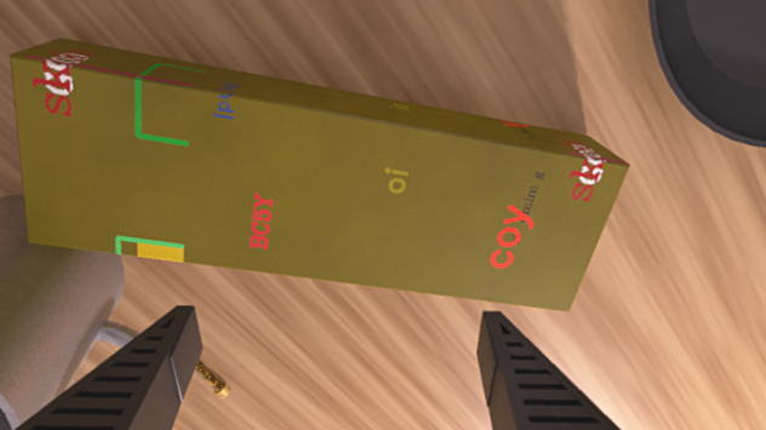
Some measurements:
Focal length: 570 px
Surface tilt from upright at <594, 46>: 90 deg
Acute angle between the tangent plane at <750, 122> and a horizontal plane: 38 deg
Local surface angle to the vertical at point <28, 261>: 0 deg
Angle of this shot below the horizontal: 66 deg
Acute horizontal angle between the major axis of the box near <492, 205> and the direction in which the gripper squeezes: 10 deg
